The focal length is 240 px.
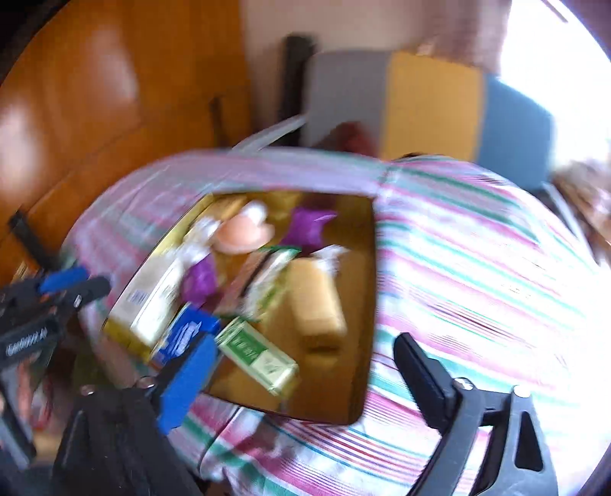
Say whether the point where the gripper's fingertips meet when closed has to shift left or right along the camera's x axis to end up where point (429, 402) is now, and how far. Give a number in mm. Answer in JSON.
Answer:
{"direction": "right", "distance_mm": 46}

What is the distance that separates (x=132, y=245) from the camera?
1.194 ft

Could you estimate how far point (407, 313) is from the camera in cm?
23.3

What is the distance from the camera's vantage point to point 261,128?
1340 mm

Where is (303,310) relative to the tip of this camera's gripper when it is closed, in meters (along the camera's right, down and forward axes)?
(-0.001, -0.003, 0.054)

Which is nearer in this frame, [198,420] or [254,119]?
[198,420]

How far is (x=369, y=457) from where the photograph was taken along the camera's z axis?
14.0 cm

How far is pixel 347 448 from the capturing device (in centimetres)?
14.9

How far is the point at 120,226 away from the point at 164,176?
0.794 ft

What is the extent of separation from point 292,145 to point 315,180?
0.73 m

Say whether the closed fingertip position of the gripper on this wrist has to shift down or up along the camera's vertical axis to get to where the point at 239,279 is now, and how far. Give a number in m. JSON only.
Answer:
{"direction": "up", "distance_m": 0.024}

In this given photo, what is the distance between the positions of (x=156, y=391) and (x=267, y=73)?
1565 millimetres

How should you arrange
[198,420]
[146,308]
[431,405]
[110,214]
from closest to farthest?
[431,405] → [198,420] → [146,308] → [110,214]

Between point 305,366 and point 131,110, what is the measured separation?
109.1cm

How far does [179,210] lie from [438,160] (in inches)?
23.32

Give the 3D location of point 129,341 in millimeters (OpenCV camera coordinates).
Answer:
(-186, 80, 191)

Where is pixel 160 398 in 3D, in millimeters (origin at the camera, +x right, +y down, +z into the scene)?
(-48, 44, 58)

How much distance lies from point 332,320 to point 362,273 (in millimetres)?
113

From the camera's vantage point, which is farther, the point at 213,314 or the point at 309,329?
the point at 213,314

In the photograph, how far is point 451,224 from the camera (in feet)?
1.10

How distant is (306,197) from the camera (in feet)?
1.08

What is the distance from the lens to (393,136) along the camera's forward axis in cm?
78.5

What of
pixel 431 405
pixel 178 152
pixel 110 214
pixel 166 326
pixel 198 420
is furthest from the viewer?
pixel 178 152

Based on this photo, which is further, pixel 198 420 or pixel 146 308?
pixel 146 308

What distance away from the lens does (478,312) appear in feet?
0.75

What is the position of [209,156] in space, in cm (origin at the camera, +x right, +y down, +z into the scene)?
(-29.2, -34.2, 62.9)

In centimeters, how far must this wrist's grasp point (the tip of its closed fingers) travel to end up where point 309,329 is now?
5.9
